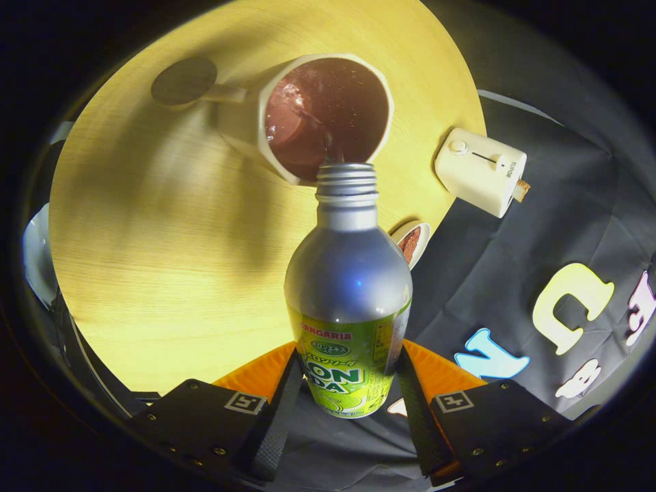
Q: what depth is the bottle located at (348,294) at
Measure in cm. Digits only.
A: 8.3
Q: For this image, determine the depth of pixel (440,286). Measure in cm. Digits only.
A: 65.6
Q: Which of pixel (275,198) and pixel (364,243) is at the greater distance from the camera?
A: pixel (275,198)
